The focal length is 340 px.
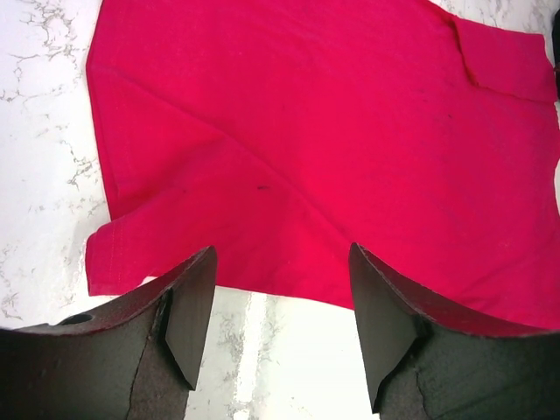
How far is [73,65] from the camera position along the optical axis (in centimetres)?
29.2

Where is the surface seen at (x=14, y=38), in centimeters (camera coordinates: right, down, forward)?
(-22.2, -14.2, 27.8)

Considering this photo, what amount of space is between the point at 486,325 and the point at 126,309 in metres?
0.079

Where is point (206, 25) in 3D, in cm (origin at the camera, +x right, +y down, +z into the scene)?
(-7.9, -18.7, 34.2)

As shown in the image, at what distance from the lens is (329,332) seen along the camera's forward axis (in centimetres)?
35.3

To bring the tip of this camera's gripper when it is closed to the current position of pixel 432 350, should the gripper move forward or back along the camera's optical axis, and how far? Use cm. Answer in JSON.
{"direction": "back", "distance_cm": 8.4}

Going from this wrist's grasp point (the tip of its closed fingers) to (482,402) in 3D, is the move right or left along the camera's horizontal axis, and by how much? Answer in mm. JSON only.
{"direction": "right", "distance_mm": 34}

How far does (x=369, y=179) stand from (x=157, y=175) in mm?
230

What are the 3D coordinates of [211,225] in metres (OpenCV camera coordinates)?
(-0.068, 0.013, 0.317)

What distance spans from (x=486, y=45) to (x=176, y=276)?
1.895ft

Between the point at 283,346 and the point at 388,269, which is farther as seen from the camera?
the point at 283,346

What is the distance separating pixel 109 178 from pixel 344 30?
0.313m

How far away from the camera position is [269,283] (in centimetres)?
33.4

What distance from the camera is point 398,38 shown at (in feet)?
1.437

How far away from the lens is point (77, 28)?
297 mm

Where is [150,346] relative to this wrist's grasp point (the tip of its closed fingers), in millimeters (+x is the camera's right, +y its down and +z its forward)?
(-29, 12, -72)

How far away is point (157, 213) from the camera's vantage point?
0.287 metres

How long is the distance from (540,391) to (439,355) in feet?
0.067

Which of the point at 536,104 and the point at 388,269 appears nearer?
the point at 388,269

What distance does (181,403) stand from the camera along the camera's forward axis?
0.329ft

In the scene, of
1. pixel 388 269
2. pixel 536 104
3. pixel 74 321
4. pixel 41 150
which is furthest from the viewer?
pixel 536 104

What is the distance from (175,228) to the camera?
0.299 metres

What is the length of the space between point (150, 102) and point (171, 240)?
0.128 meters

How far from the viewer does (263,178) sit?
342mm

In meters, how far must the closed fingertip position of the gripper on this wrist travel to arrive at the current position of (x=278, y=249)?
0.193

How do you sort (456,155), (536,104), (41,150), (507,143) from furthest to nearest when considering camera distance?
(536,104)
(507,143)
(456,155)
(41,150)

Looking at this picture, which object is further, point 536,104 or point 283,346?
point 536,104
